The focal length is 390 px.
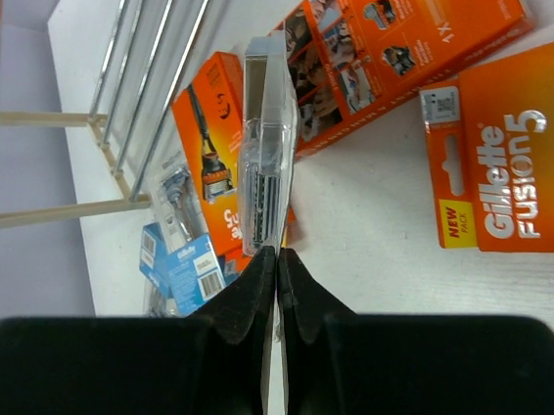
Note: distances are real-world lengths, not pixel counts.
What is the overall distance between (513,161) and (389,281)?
0.402ft

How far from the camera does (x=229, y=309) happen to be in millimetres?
83

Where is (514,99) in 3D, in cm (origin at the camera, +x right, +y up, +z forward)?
(11.8, 5.4, 18.8)

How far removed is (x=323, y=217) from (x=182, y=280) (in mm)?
192

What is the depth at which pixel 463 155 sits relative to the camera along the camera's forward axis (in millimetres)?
214

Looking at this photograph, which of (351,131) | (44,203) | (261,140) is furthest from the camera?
(44,203)

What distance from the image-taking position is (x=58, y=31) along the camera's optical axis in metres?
0.729

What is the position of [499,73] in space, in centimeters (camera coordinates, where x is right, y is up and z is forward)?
(11.3, 6.8, 19.1)

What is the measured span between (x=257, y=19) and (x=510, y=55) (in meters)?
0.217

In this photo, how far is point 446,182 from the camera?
22.2cm

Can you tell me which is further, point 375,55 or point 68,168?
point 68,168

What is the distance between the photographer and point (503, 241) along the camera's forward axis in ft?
0.658

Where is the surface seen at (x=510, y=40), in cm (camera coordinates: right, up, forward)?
(12.2, 8.7, 19.8)

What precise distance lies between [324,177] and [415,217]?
0.082 meters

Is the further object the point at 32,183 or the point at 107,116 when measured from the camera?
the point at 32,183

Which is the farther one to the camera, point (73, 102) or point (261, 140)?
point (73, 102)

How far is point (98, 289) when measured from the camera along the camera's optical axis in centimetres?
74.8

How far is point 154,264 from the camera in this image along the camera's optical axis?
504 mm

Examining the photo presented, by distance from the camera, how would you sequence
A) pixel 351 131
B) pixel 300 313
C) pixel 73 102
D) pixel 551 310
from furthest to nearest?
pixel 73 102 → pixel 351 131 → pixel 551 310 → pixel 300 313

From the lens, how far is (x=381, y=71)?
0.773ft

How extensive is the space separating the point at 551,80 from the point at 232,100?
0.789 feet

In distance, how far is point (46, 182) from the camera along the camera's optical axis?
775 millimetres

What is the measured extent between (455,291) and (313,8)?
21.3 cm
